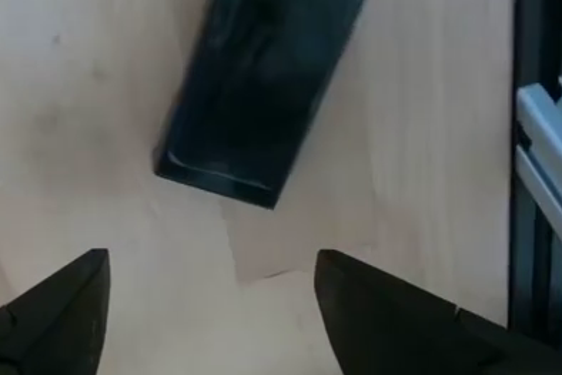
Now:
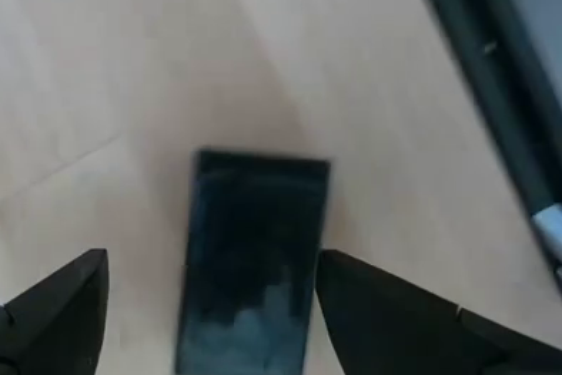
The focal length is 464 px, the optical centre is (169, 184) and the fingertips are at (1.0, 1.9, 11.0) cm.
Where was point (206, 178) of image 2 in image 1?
out of view
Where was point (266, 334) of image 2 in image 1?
[254, 152]
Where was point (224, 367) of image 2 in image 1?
[204, 177]
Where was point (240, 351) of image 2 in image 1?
[223, 164]
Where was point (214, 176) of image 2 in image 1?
out of view
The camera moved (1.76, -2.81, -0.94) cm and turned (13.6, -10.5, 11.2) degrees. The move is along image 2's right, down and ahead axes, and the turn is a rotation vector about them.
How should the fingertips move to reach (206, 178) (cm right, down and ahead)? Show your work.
In image 1: out of view, so can't triangulate
Depth by eye ~ 11.9 cm
Right of the camera = (x - centre x) * depth / focal length = (206 - 169) * 11.9 / 464 = 0.9 cm
Down from the camera = (y - centre y) * depth / focal length = (178 - 184) * 11.9 / 464 = -0.2 cm
Offset = (right, down, depth) - fingertips = (0.9, -0.2, 11.9) - (1.0, 1.9, 11.0) = (-0.1, -2.1, 0.9) cm
Would closing now pinch that exact spot? no
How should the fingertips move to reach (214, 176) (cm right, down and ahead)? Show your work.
In image 1: out of view, so can't triangulate
Depth by eye ~ 11.8 cm
Right of the camera = (x - centre x) * depth / focal length = (214 - 169) * 11.8 / 464 = 1.1 cm
Down from the camera = (y - centre y) * depth / focal length = (176 - 184) * 11.8 / 464 = -0.2 cm
Offset = (right, down, depth) - fingertips = (1.1, -0.2, 11.8) - (1.0, 1.9, 11.0) = (0.1, -2.1, 0.8) cm
Would closing now pinch that exact spot? no
